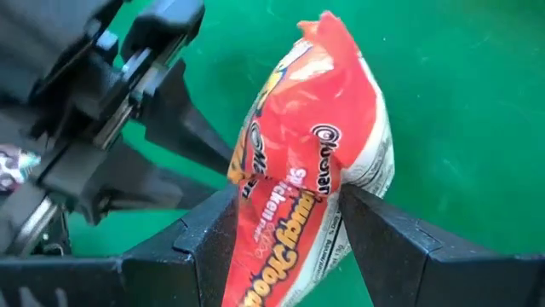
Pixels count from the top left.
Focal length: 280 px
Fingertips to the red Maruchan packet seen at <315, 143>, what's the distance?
2.7 centimetres
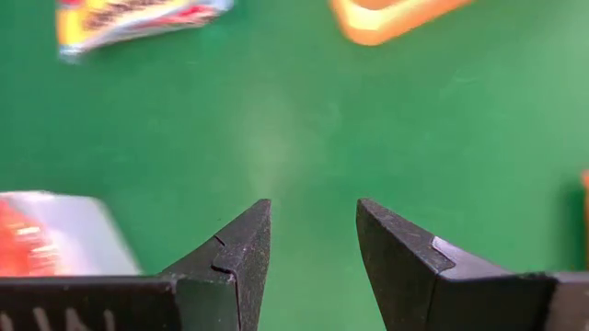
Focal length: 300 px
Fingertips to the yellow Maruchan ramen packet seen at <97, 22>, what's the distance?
25.7 centimetres
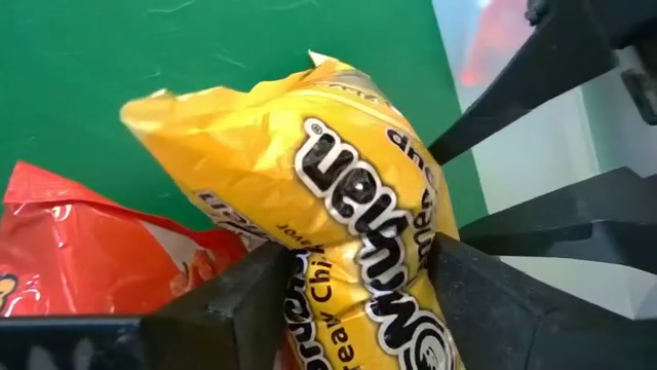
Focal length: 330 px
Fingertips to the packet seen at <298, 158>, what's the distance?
4.3 centimetres
